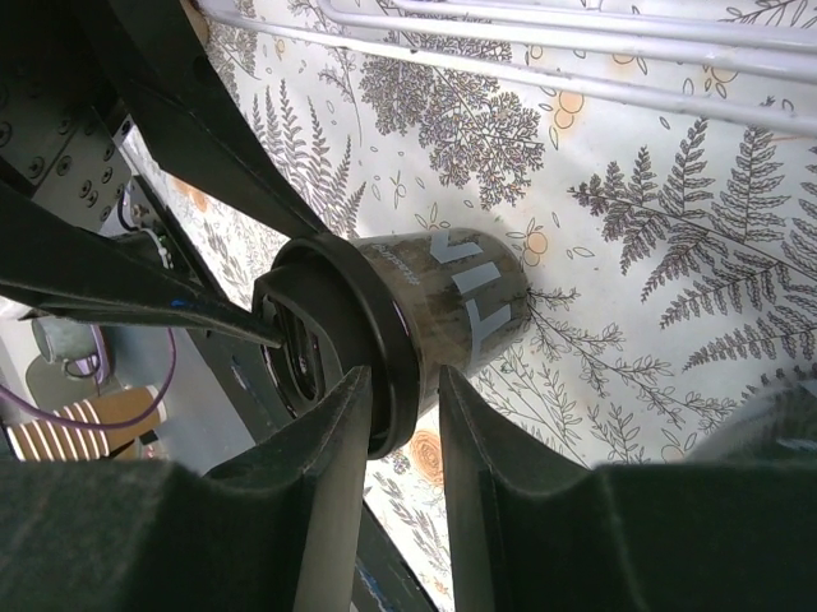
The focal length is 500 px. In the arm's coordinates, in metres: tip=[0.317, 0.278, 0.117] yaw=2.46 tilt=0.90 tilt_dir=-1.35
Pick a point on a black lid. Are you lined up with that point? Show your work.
Black lid: pixel (336, 313)
Spot straight below the gripper: (573, 296)
Offset right in the image ≈ -0.026 m
Offset up in the image ≈ 0.015 m, after correcting for the viewing angle (in raw pixels, the point is below the landing spot)
Image right, in the arm's axes = (cos(yaw), sin(yaw)) = (cos(2.46), sin(2.46)) = (-0.777, 0.630)
Image up, in the arm's axes = (-sin(yaw), cos(yaw)) = (-0.630, -0.777)
Move = offset right · image right + offset up · image up = -0.026 · (-0.777, 0.630) + 0.015 · (-0.630, -0.777) = (0.011, -0.028) m
Target = tip + move = (0.317, 0.278) + (0.011, -0.028) = (0.328, 0.250) m
Length of the move = √(0.011² + (-0.028)²) = 0.030 m
Lined up (within 0.02 m)? 0.030 ≥ 0.02, so no
